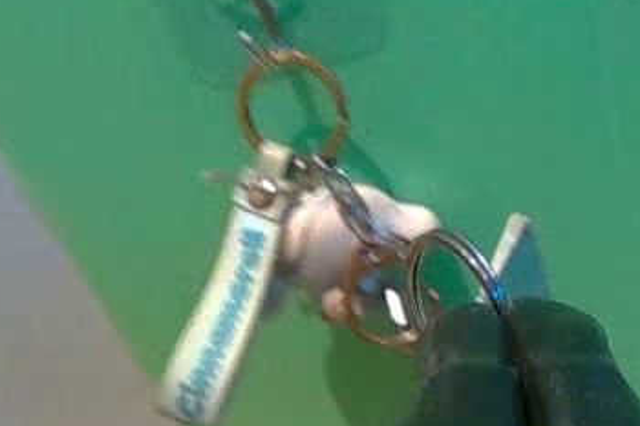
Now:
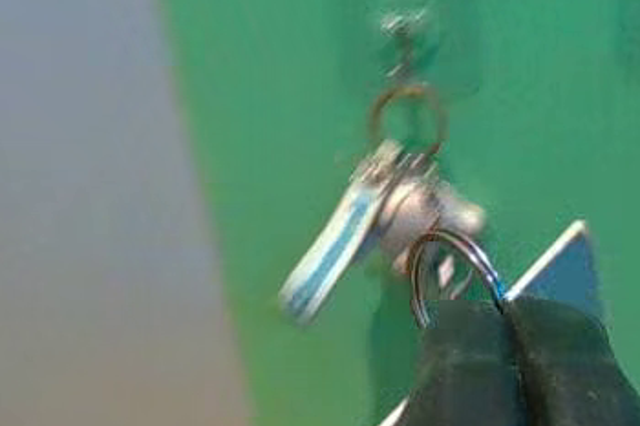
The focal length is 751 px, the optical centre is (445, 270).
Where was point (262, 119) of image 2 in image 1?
[109, 145]
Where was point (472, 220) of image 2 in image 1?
[415, 223]
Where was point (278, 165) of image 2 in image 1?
[150, 197]
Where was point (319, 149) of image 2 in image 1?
[191, 169]
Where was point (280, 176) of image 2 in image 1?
[157, 210]
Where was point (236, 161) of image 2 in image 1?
[98, 201]
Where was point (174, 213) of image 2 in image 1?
[58, 267]
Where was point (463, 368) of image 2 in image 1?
on the gripper
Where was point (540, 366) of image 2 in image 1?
on the gripper
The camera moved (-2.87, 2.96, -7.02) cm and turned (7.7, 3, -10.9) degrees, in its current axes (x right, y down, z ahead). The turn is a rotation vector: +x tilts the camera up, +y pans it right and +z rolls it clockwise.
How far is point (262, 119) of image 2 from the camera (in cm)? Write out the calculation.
In image 1: (109, 145)
Lens distortion: small
Corrected for the turn = (109, 145) rotated by (-7.7, -3, 10.9) degrees = (88, 180)
Shift in x = 88 - 262 = -174 px
Pixels from centre = 88 - 445 = -357 px
Depth = (focal length × move right - pixels from centre × move ahead) / shift = (751 × (-2.87) - (-357) × (-7.02)) / (-174) = (-2155.37 - 2506.14) / (-174) = -4661.51 / (-174) = 26.8 cm
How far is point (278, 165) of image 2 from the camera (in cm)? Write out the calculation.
In image 1: (150, 197)
Lens distortion: small
Corrected for the turn = (150, 197) rotated by (-7.7, -3, 10.9) degrees = (117, 238)
Shift in x = 117 - 278 = -161 px
Pixels from centre = 117 - 445 = -328 px
Depth = (focal length × move right - pixels from centre × move ahead) / shift = (751 × (-2.87) - (-328) × (-7.02)) / (-161) = (-2155.37 - 2302.56) / (-161) = -4457.93 / (-161) = 27.7 cm
